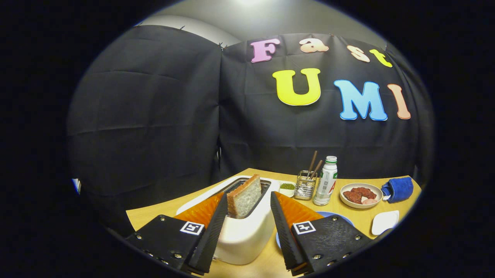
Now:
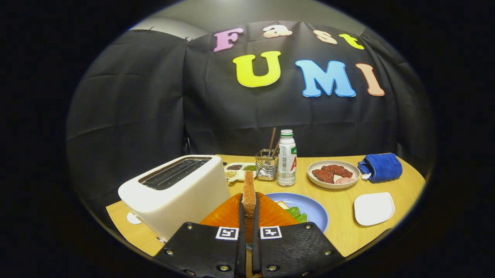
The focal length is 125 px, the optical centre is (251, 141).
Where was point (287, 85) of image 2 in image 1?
[326, 106]
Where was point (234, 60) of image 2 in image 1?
[274, 74]
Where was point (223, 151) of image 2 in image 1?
[257, 166]
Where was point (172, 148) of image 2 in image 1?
[204, 156]
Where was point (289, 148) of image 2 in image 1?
[332, 173]
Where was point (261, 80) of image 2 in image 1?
[301, 99]
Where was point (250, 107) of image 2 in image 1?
[290, 126]
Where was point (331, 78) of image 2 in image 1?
[367, 101]
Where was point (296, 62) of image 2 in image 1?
[334, 82]
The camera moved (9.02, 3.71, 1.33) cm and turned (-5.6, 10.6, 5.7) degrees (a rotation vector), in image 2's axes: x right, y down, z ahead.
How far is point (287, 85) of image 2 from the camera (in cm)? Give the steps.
In image 1: (326, 106)
Lens distortion: too large to triangulate
Depth by eye: about 64.7 cm
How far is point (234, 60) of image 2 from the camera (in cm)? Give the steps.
In image 1: (274, 74)
Lens distortion: too large to triangulate
Depth by eye: about 69.1 cm
